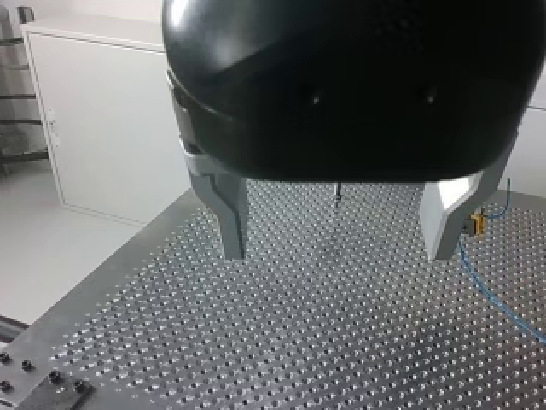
depth of the surface at x=384, y=299 - 68.6 centimetres
which nearer the surface at x=294, y=392 or the surface at x=386, y=316 - the surface at x=294, y=392
sensor-to-surface at x=299, y=270 distance - 73.9 centimetres
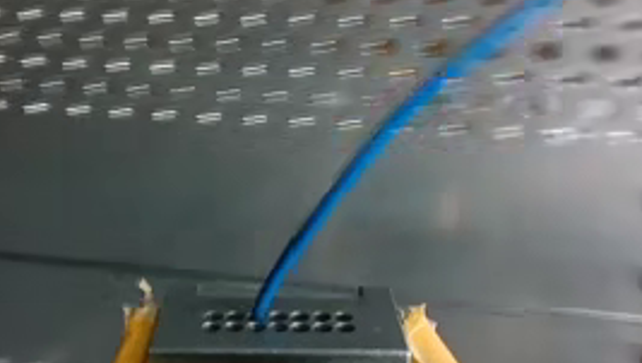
depth of the surface at x=549, y=104 - 28.2 centimetres
sensor-to-surface at x=205, y=49 distance - 30.1 centimetres
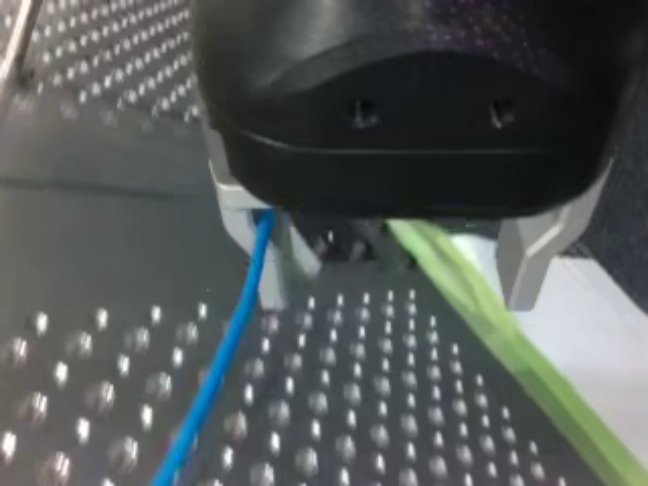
depth of the surface at x=351, y=393 - 25.1 centimetres
sensor-to-surface at x=487, y=339 distance - 34.8 centimetres
